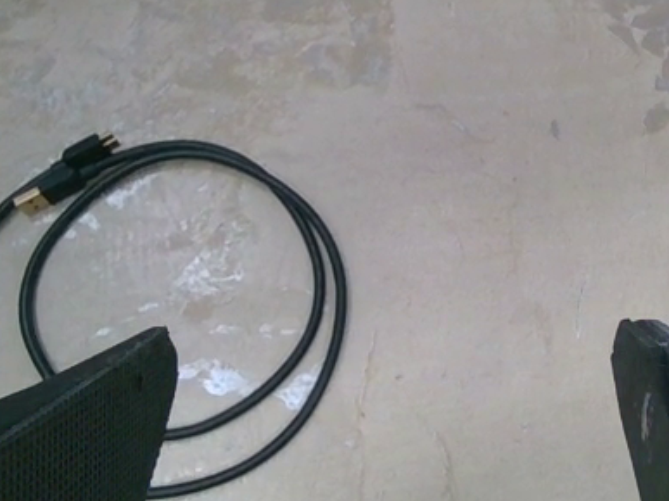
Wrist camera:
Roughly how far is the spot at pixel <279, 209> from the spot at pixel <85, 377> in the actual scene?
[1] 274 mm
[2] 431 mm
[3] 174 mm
1
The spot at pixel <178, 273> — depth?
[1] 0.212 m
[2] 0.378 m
2
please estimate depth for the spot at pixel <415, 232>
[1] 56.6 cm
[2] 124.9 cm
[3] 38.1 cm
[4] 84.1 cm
3
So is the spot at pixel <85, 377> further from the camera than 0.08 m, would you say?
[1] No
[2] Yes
2
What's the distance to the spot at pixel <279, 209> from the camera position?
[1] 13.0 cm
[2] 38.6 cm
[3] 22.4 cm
2
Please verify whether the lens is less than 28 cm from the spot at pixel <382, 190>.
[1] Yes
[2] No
2
